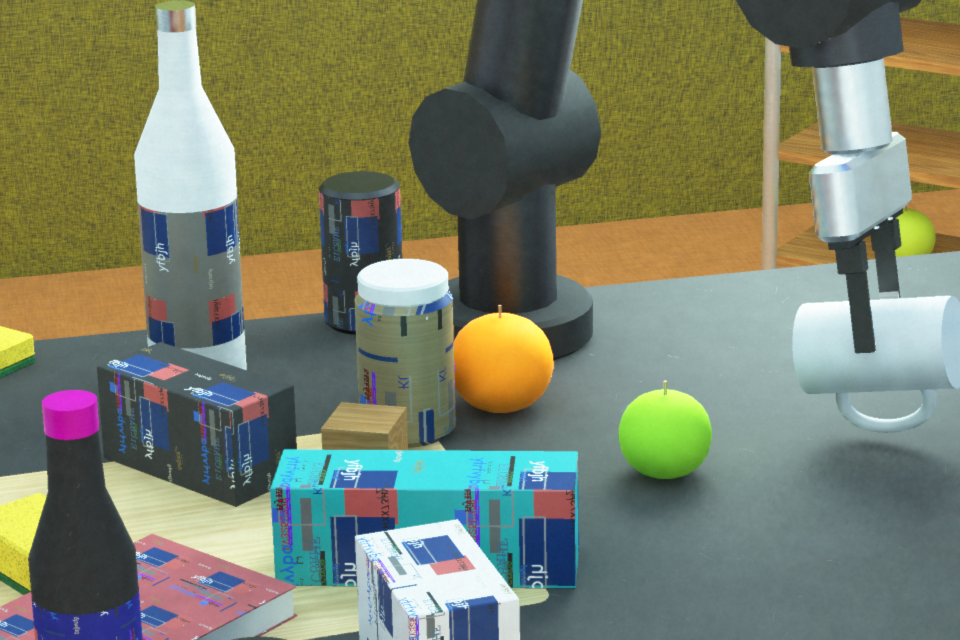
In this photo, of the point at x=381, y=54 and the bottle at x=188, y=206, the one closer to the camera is the bottle at x=188, y=206.
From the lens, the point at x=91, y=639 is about 1.49 m away.
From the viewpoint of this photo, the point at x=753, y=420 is 2.01 m away.
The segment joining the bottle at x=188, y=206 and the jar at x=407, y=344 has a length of 0.21 m.
